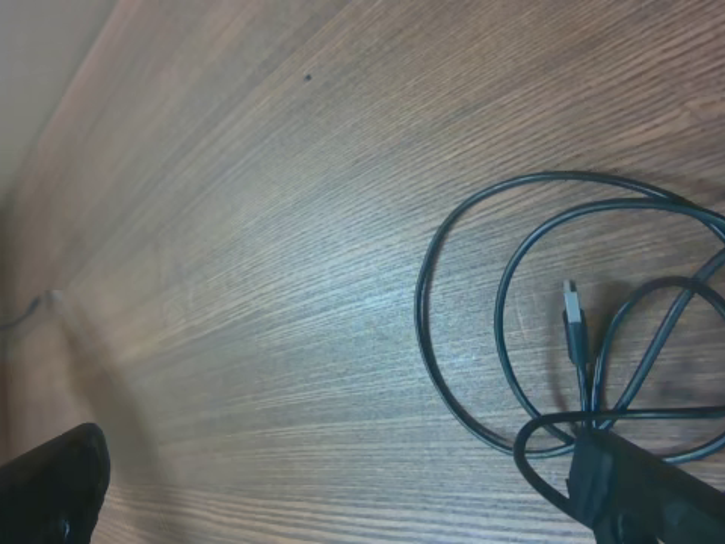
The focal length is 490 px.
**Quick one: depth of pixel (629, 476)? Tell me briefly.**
The depth of pixel (629, 476) is 80 millimetres.

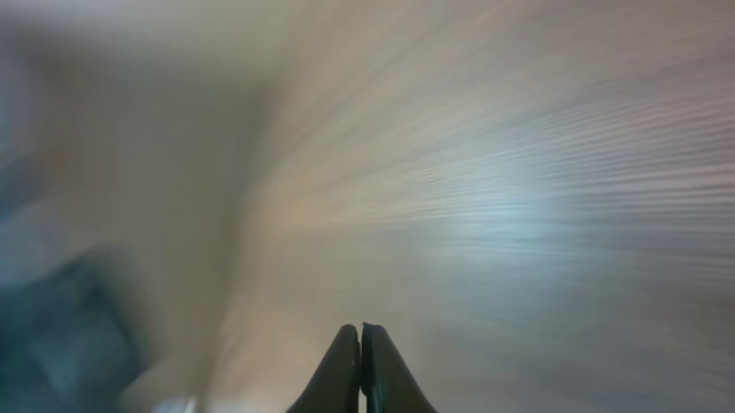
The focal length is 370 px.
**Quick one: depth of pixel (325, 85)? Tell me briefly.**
The depth of pixel (325, 85) is 493 millimetres.

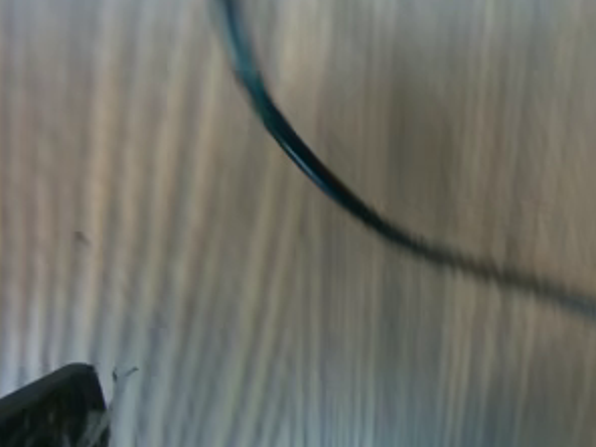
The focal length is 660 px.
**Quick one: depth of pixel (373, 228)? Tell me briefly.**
The depth of pixel (373, 228) is 154 millimetres.

